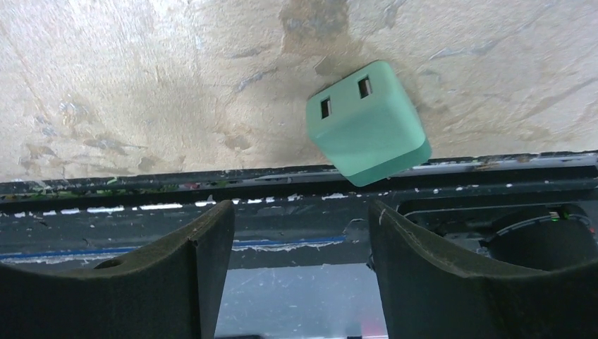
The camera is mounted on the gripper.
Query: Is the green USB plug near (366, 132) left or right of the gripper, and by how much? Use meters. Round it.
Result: 0.03 right
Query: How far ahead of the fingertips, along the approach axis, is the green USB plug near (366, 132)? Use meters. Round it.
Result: 0.01
